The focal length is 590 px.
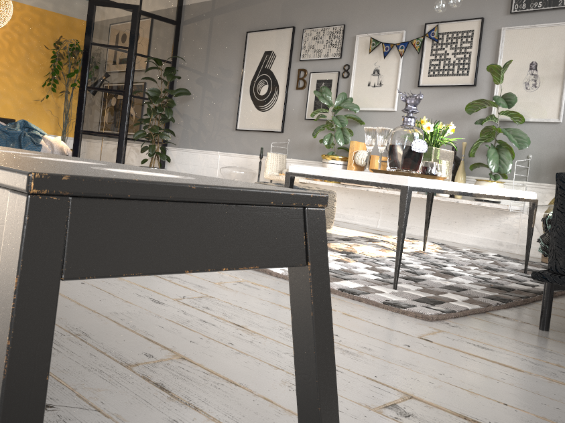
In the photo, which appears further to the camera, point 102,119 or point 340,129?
point 102,119

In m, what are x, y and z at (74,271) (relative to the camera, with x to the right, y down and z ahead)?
(-0.18, 0.05, 0.52)

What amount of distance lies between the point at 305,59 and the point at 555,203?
4.80 m

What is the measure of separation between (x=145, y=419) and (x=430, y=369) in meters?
0.81

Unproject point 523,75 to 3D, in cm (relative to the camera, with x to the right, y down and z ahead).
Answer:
(200, -113, 491)

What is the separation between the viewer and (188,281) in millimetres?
2337

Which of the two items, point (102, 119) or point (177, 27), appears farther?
point (177, 27)

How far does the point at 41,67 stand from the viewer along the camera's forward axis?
31.5 ft

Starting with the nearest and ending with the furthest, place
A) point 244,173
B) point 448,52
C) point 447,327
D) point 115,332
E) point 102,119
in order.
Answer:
point 115,332, point 447,327, point 448,52, point 244,173, point 102,119

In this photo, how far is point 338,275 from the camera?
2.78 m

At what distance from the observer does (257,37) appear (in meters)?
7.14

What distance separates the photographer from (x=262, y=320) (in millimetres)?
1885

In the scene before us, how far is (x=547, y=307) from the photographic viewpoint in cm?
220

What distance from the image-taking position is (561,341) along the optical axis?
2.08m

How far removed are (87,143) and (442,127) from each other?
5.30 meters

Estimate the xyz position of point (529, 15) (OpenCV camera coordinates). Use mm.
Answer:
(2063, -1639, 4899)

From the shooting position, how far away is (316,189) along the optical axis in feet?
15.9

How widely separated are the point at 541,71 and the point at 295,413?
4.44 meters

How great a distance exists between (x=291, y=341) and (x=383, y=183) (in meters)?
1.14

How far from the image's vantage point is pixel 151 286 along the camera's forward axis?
217 cm

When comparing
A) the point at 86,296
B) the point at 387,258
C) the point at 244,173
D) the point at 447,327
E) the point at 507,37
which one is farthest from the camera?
the point at 244,173

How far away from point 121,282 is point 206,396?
1055 millimetres

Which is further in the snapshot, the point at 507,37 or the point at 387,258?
the point at 507,37
